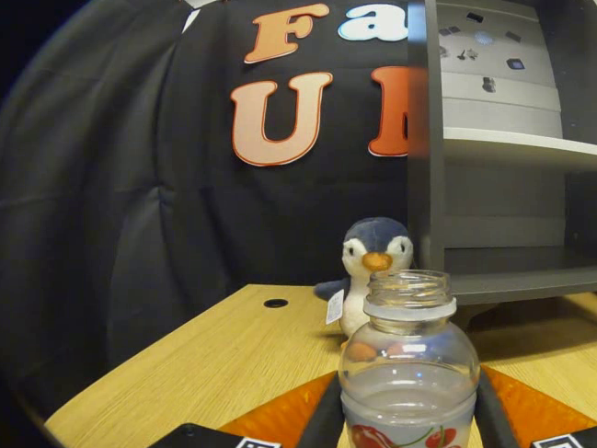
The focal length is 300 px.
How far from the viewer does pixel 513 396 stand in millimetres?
77

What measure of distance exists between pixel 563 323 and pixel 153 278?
41.80 inches

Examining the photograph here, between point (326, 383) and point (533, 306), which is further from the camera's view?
point (533, 306)

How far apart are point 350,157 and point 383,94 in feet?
0.740

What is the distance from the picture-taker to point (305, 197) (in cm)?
81.4

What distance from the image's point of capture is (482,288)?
0.290m

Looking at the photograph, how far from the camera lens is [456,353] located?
9.3 centimetres

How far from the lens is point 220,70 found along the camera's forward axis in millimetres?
899

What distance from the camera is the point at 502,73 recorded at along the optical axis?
48.2 centimetres

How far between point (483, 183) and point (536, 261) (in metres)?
0.219

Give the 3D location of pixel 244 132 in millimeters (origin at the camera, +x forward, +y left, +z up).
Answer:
(868, 185, 314)

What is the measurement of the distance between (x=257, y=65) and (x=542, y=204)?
96.0 cm

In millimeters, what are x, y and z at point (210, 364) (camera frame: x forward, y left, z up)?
(414, 162, -243)

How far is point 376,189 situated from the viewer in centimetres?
74.6

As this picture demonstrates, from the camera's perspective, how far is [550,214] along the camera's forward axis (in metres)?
0.456

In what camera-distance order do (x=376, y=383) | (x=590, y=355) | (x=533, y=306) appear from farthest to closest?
(x=533, y=306) > (x=590, y=355) > (x=376, y=383)

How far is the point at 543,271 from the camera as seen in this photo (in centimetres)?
30.7

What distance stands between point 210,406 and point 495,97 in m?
0.820

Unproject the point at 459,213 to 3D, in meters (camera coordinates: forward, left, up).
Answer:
(0.518, -0.316, 0.026)

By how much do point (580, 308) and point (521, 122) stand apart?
0.494 meters

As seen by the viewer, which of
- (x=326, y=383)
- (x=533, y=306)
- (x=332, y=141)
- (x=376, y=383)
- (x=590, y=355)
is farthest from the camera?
(x=332, y=141)

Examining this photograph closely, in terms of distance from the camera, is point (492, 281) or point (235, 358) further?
point (235, 358)

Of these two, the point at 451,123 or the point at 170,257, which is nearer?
the point at 451,123
